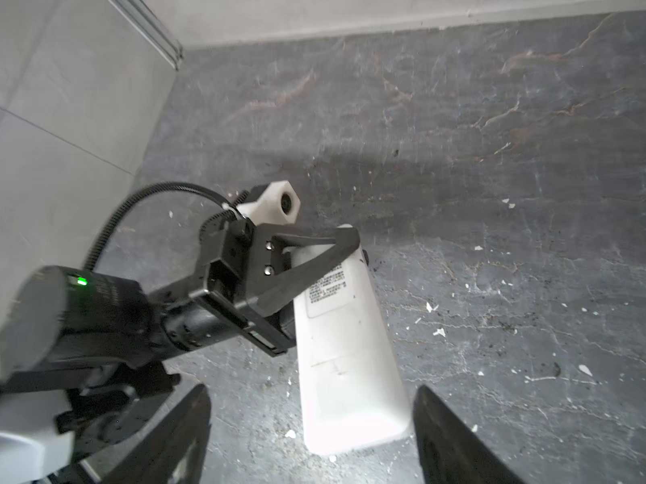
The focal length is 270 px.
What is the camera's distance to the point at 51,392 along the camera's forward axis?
0.567 ft

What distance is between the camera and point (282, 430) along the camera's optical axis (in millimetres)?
312

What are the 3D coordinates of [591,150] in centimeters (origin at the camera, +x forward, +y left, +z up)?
(27.2, -25.9, 8.3)

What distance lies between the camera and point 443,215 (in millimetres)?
306

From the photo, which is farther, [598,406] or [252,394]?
[252,394]

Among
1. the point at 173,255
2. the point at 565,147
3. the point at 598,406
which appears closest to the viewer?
the point at 598,406

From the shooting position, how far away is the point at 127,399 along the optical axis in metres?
0.20

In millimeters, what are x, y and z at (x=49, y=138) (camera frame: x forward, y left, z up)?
(475, 499, 178)

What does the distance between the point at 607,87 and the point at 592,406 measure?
0.28 m

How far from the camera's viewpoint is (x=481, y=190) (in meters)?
0.30

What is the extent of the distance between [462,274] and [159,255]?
0.46 meters

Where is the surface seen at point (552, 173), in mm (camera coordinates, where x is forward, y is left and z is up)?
(279, -228, 64)

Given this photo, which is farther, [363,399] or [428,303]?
[428,303]

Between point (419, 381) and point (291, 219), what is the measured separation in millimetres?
199

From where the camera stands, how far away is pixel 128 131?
0.59 metres

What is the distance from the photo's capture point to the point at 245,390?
34.0cm

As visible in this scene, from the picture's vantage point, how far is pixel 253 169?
0.42 meters

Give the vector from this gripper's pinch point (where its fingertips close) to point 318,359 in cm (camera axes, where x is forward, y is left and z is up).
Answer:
(5.3, -0.2, -0.9)

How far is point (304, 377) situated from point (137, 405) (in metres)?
0.16

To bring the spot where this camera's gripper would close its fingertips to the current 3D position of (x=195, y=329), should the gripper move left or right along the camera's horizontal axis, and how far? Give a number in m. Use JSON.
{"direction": "left", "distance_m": 0.087}

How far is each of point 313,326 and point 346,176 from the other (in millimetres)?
241

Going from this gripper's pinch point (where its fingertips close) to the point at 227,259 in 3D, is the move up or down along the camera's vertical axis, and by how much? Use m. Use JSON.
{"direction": "up", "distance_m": 0.040}

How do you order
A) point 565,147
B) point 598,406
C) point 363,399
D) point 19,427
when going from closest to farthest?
1. point 363,399
2. point 19,427
3. point 598,406
4. point 565,147

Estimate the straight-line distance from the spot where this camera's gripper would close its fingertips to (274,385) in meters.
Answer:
0.27

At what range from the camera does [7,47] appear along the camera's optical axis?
1.347ft

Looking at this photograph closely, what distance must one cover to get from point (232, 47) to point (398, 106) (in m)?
0.36

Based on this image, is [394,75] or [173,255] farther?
[173,255]
